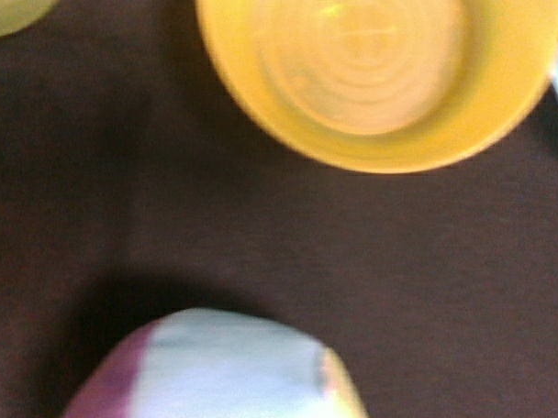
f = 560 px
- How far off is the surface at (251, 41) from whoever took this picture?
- About 22.5 cm from the camera.
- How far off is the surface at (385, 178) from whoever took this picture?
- About 23.2 cm from the camera.
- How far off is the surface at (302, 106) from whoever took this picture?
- About 22.9 cm from the camera.
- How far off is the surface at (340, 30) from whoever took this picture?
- About 22.8 cm from the camera.
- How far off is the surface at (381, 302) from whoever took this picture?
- About 23.2 cm from the camera.
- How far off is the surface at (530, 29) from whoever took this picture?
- About 20.3 cm from the camera.
